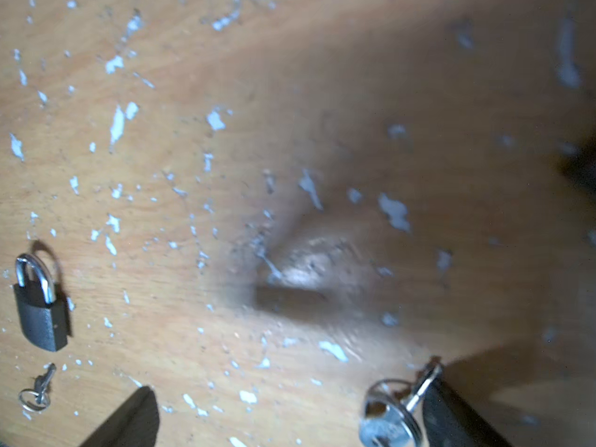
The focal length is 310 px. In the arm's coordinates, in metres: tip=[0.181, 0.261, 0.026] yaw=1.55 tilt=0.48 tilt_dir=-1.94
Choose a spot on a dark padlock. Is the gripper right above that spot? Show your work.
Dark padlock: pixel (42, 311)
Spot straight below the gripper: (310, 356)
Error right in the image ≈ -0.144 m
Error up in the image ≈ -0.015 m (measured in the arm's xy plane; from this camera angle, the point appears above the landing spot)
Image right, in the arm's axes = (cos(yaw), sin(yaw)) = (cos(1.55), sin(1.55)) = (0.021, 1.000)
Image up, in the arm's axes = (-sin(yaw), cos(yaw)) = (-1.000, 0.021)
Move = error right × image right + error up × image up = -0.144 × (0.021, 1.000) + (-0.015) × (-1.000, 0.021) = (0.012, -0.144) m
Target = tip + move = (0.181, 0.261) + (0.012, -0.144) = (0.193, 0.117) m
Length of the move = √(0.012² + (-0.144)²) = 0.144 m
Lined up (within 0.02 m)? 0.144 ≥ 0.02, so no
